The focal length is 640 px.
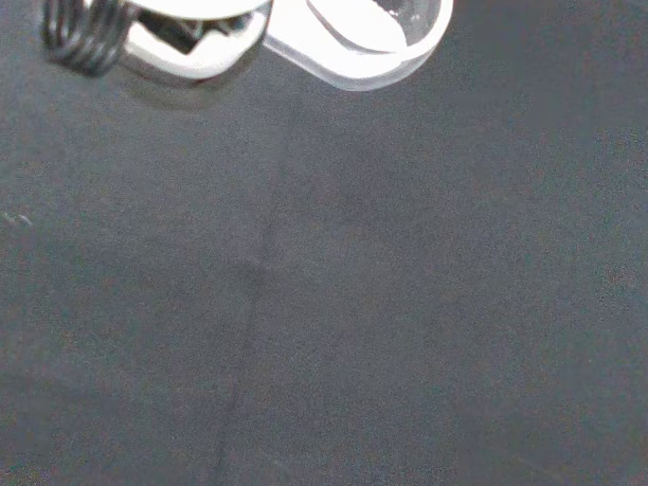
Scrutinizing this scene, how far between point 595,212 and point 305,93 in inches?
7.96

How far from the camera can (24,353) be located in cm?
24.5

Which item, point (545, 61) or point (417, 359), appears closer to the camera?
point (417, 359)

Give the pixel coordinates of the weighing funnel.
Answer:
[363,39]

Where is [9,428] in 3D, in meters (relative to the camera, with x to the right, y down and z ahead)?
(-0.112, 0.066, 0.232)

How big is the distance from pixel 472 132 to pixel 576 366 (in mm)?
152

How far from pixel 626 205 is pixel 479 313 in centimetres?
16.1

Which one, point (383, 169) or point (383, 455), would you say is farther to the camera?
point (383, 169)

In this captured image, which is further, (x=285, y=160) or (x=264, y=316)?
(x=285, y=160)

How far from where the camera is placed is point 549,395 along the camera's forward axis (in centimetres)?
33.6

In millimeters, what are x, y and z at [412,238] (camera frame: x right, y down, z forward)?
(47, -2, 346)

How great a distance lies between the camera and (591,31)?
512mm

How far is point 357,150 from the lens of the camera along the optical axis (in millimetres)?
357

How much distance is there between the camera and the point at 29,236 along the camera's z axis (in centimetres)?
26.4

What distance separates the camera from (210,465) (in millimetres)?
254

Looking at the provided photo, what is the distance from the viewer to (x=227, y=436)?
0.261 metres

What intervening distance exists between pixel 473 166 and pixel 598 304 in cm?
10.8

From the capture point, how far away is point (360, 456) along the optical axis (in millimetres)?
280
